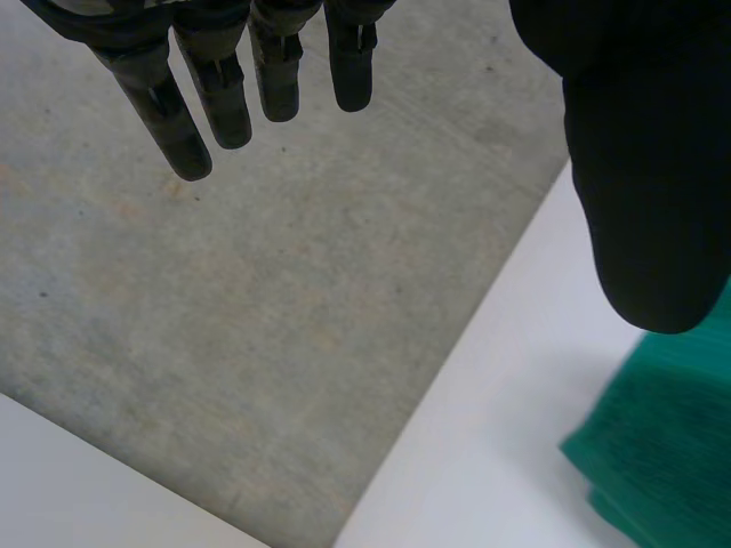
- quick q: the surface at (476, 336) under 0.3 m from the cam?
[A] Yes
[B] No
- B
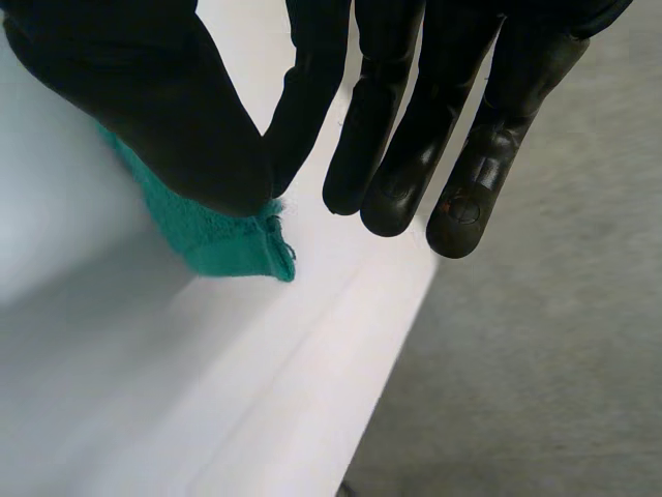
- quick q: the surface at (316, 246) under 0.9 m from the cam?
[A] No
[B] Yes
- B
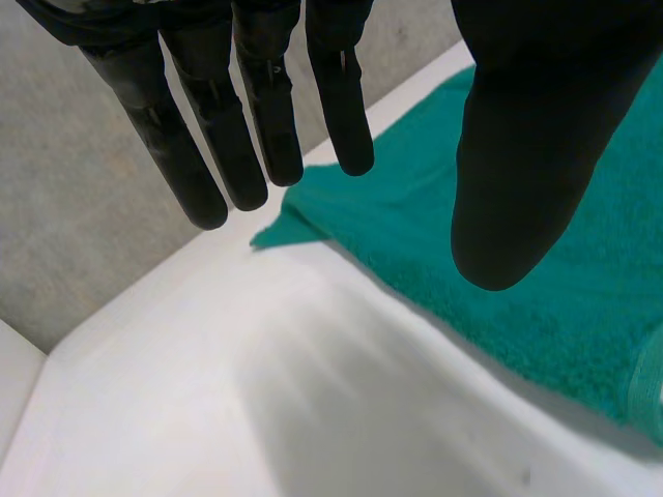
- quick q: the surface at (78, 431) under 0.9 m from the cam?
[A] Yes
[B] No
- A
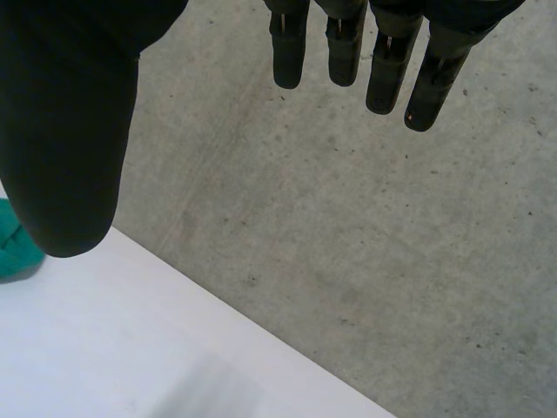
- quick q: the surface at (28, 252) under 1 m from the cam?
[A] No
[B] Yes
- B
